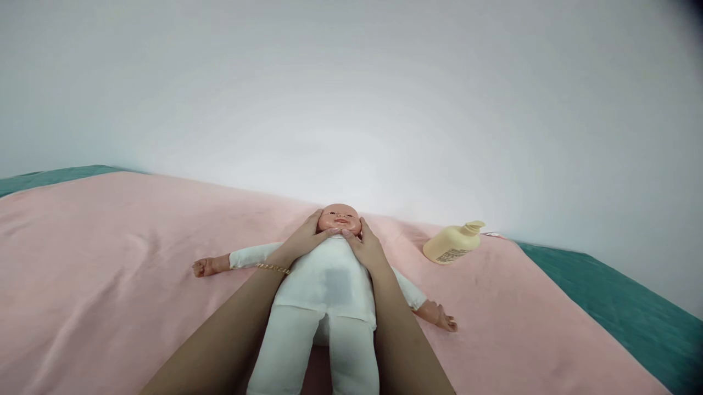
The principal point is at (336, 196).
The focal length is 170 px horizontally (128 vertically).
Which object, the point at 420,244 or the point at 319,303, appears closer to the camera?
the point at 319,303

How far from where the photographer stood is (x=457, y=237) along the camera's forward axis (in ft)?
1.209

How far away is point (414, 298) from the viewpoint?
0.300 metres

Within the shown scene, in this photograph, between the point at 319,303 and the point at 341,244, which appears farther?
the point at 341,244

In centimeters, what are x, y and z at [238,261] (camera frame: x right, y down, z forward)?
(-17.6, 15.5, 31.2)

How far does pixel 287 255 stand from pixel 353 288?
0.127 m

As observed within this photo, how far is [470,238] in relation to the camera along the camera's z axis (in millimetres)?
366

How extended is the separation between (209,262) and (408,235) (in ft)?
1.575

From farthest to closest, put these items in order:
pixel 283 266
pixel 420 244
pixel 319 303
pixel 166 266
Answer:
pixel 420 244 > pixel 166 266 > pixel 283 266 > pixel 319 303

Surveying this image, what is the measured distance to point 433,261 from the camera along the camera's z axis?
0.435 metres

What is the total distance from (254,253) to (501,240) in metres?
0.781

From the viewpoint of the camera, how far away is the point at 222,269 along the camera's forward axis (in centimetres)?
30.9

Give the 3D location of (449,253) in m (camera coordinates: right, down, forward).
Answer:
(0.256, 0.169, 0.391)

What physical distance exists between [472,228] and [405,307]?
24.1cm

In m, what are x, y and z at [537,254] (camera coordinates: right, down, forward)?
(0.656, 0.250, 0.566)

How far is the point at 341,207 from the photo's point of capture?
1.380 ft

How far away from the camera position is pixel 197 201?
498 millimetres

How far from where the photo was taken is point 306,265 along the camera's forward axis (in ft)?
0.979

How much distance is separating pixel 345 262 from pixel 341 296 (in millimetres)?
67

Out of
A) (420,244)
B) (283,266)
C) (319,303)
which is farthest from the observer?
(420,244)

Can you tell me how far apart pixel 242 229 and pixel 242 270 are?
0.130 meters

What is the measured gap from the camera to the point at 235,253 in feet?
1.057

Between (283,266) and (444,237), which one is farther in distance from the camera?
(444,237)
